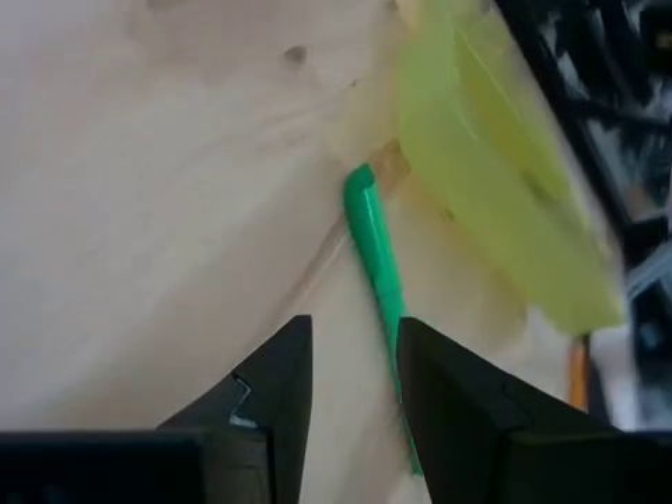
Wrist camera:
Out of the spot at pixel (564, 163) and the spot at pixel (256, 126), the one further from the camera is the spot at pixel (564, 163).
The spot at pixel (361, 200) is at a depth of 206 millimetres.
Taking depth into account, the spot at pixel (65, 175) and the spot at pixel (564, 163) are 611 millimetres apart.
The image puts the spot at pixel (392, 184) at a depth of 244 millimetres.
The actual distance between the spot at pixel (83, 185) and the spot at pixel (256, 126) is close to 77 millimetres.
